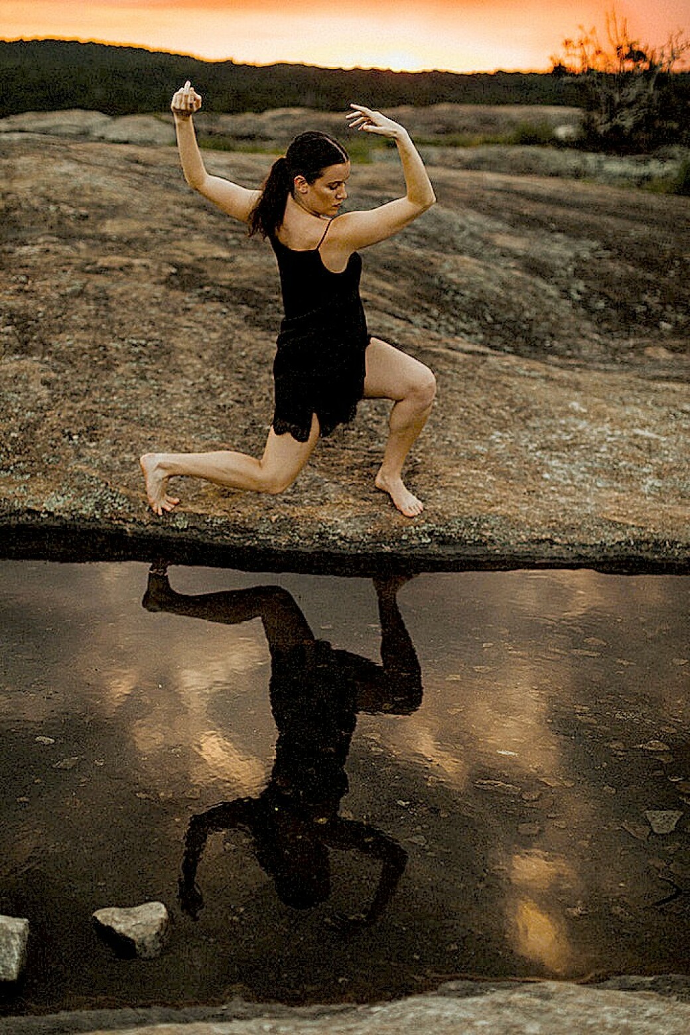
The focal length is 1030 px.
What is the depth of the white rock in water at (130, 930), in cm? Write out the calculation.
Edges: (92, 919), (169, 919)
Physical span ≈ 15.9 cm
Apparent span = 169 − 92 = 77 px
Distance from the camera = focal length × physical span / apparent span = 1030 × 15.9 / 77 = 212.7 cm
